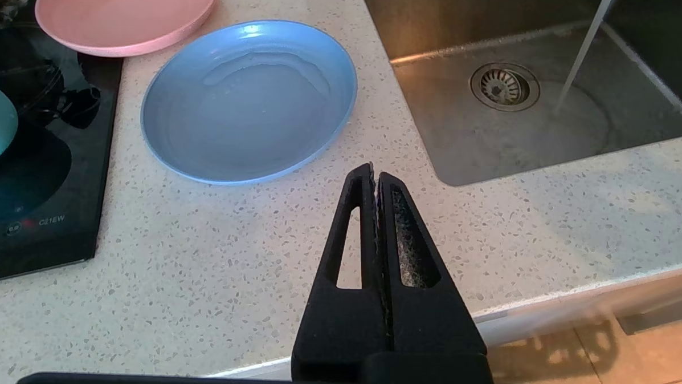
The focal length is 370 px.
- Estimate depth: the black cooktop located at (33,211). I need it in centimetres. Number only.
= 31.5
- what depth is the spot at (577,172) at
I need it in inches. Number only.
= 12.2
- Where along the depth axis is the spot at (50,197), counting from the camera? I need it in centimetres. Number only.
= 32.2
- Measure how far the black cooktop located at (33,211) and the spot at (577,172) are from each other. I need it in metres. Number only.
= 0.467
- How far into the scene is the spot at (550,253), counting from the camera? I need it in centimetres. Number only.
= 27.7
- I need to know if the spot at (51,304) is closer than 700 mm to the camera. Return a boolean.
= True
